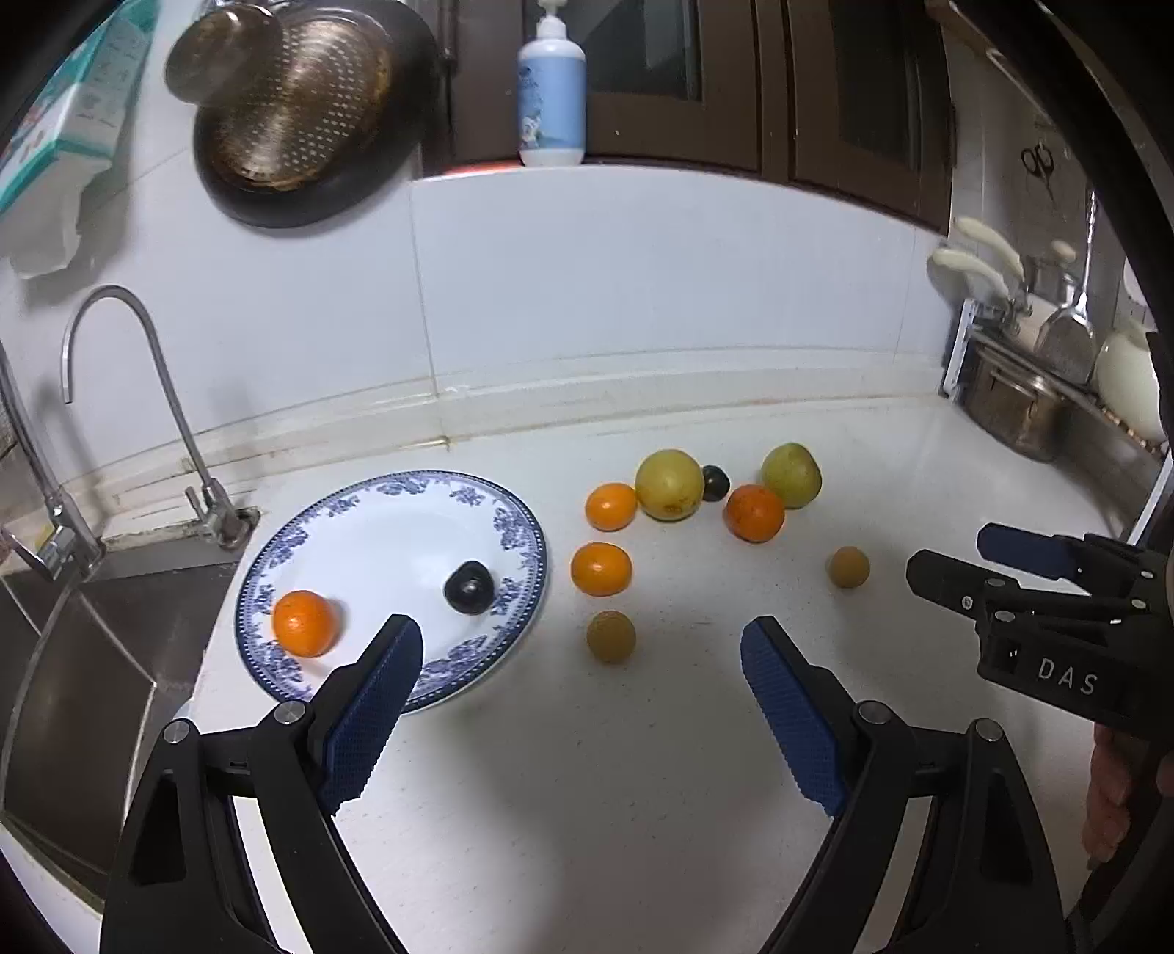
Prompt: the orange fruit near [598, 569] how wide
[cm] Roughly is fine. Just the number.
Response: 4

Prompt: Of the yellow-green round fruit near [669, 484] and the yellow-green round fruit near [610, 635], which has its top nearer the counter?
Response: yellow-green round fruit near [610, 635]

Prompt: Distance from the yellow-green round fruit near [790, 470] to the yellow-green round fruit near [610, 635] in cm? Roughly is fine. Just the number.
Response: 18

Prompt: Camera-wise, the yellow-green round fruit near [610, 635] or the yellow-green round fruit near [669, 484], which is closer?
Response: yellow-green round fruit near [610, 635]

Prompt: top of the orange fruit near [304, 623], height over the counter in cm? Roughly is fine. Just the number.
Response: 3

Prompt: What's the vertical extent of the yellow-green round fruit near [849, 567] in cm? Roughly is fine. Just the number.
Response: 2

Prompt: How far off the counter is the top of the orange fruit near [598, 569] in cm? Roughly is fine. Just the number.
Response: 3

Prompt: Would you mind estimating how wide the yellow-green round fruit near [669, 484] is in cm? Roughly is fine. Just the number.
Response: 5

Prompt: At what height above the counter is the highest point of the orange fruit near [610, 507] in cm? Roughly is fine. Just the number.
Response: 3

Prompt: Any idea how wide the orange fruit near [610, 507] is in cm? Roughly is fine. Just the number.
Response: 4

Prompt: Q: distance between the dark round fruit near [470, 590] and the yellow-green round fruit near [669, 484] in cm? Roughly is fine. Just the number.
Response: 14

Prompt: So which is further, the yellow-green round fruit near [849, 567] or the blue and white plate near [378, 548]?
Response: blue and white plate

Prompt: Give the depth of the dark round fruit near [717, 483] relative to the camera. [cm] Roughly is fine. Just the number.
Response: 33

